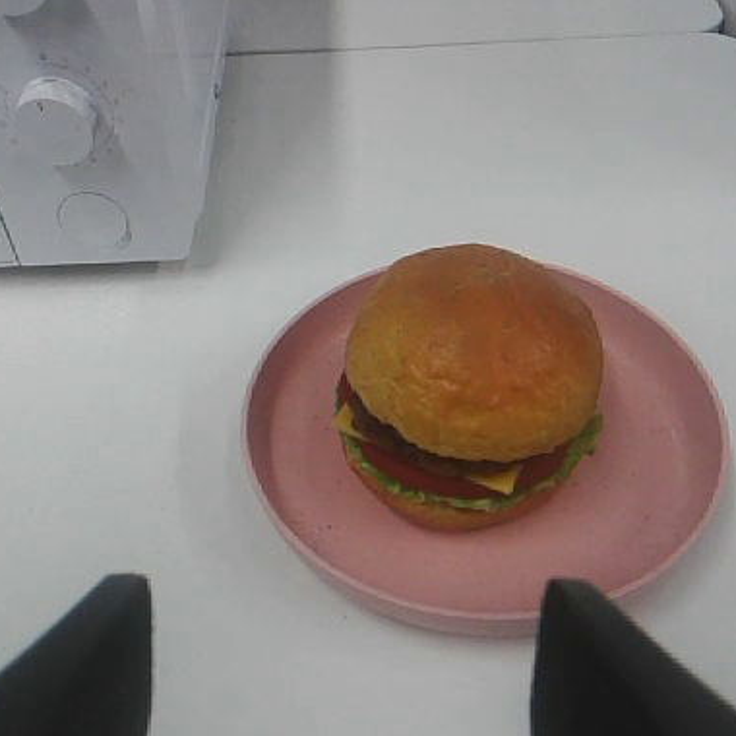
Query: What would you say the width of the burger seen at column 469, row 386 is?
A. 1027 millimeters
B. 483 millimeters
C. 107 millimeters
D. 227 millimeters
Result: C.
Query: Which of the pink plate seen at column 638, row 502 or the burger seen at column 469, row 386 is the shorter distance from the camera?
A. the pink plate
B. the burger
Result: B.
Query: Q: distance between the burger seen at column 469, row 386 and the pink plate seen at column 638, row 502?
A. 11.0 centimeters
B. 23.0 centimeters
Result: A.
